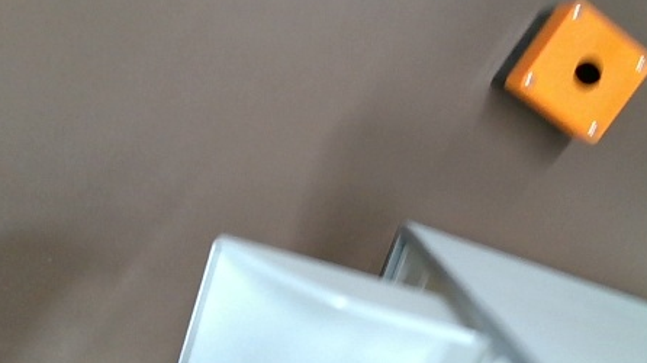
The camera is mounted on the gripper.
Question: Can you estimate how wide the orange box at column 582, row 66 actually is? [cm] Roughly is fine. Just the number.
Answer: 8

